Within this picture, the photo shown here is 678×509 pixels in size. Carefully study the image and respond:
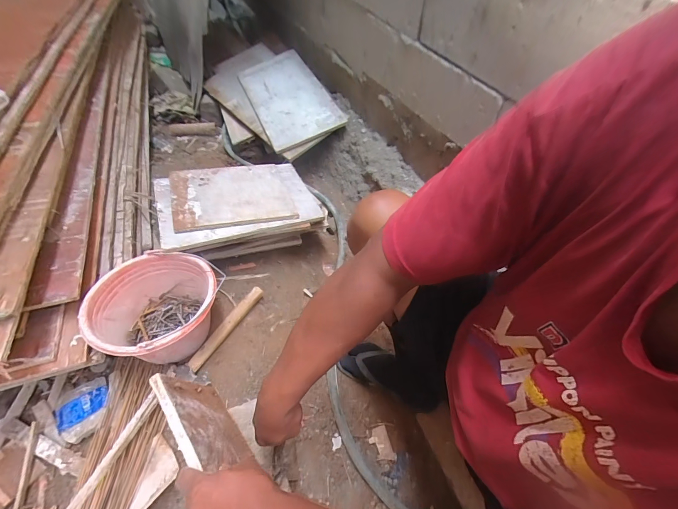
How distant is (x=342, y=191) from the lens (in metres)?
1.24

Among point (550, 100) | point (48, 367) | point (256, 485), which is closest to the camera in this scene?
point (550, 100)

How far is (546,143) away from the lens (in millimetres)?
209

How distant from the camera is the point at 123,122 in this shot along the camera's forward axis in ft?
3.76

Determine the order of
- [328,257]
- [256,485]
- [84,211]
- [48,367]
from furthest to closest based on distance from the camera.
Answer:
[328,257]
[84,211]
[48,367]
[256,485]

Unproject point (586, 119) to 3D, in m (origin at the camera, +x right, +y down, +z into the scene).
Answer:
(0.157, -0.086, 0.192)

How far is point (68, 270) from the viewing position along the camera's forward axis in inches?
24.92

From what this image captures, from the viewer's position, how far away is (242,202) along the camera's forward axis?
2.752 feet

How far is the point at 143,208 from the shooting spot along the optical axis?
96.4cm

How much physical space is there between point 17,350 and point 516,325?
2.684 feet

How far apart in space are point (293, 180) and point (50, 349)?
732 millimetres

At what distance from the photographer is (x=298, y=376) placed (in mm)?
369

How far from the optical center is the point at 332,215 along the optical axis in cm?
113.8

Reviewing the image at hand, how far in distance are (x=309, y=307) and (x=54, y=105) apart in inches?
36.69

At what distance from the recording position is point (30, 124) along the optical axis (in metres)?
0.70

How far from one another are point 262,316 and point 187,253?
0.834 ft

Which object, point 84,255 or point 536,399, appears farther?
point 84,255

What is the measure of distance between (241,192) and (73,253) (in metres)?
0.41

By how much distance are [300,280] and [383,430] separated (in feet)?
1.53

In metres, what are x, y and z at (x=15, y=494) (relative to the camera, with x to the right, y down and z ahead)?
(-0.597, 0.442, 0.559)

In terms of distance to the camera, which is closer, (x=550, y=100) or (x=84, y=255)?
(x=550, y=100)

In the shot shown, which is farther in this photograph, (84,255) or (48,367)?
(84,255)

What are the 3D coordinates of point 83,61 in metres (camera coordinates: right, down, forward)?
(-0.825, -0.621, 0.976)
